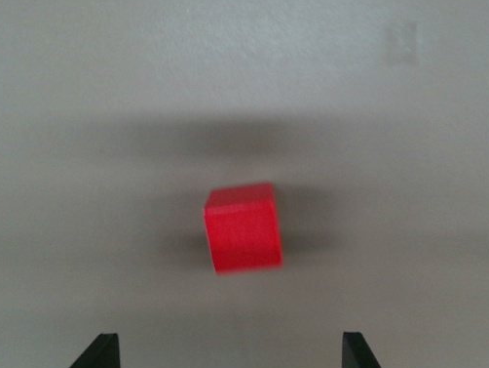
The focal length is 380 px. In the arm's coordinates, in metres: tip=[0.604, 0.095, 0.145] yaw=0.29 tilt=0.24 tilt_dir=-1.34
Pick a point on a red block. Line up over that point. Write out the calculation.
Red block: pixel (240, 213)
Spot straight below the gripper: (241, 244)
Error right in the picture ≈ 0.001 m
Error up in the picture ≈ 0.023 m
Picture right, in the arm's axes = (cos(yaw), sin(yaw)) = (cos(0.29), sin(0.29)) = (0.958, 0.286)
Picture up, in the arm's axes = (-sin(yaw), cos(yaw)) = (-0.286, 0.958)
Move = error right × picture right + error up × picture up = 0.001 × (0.958, 0.286) + 0.023 × (-0.286, 0.958) = (-0.006, 0.022) m
Goal = tip + move = (0.604, 0.095) + (-0.006, 0.022) = (0.598, 0.117) m
Length of the move = √((-0.006)² + 0.022²) = 0.023 m
Lined up to begin with (within 0.02 m)? 0.023 ≥ 0.02, so no
